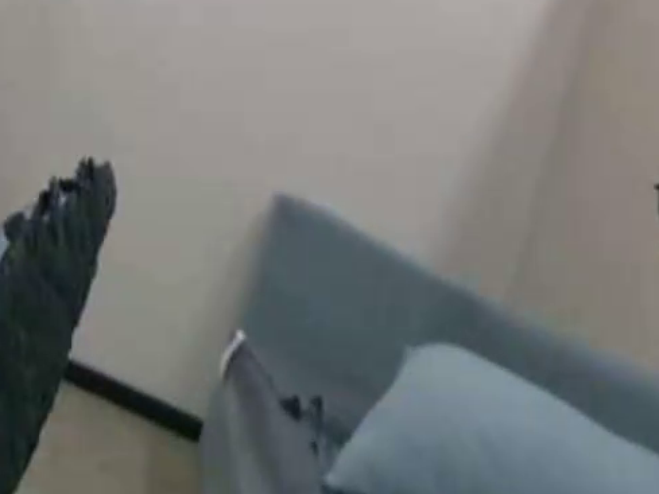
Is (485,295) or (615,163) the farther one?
(485,295)

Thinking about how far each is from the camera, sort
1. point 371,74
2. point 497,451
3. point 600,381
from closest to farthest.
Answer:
point 497,451 → point 600,381 → point 371,74

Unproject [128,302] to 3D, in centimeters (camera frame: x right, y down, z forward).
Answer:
(-53.5, 10.8, 176.3)

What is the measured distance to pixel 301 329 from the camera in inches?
67.10

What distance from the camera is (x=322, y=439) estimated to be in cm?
100.9

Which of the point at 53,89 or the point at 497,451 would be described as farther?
the point at 53,89

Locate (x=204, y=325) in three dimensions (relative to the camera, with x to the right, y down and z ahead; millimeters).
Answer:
(-343, 158, 1819)

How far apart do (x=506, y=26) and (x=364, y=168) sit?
558mm

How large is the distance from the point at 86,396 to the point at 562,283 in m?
1.296

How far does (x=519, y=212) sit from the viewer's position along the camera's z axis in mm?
2027

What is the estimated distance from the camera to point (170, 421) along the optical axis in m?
1.805

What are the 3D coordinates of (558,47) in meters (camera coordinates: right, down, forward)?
(0.719, -0.471, 2.023)

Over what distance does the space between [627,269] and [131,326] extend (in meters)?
1.273

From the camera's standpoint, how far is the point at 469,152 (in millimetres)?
1975

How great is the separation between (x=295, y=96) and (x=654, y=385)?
1.052m

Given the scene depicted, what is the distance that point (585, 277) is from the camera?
1.735m

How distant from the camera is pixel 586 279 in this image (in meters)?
1.727

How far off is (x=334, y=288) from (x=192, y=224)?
41.4cm

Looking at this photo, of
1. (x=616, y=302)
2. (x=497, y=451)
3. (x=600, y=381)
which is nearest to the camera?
(x=497, y=451)

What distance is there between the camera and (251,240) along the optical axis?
1.833 metres

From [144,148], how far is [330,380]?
674 millimetres

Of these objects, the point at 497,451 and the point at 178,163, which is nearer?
the point at 497,451

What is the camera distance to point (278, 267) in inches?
67.16
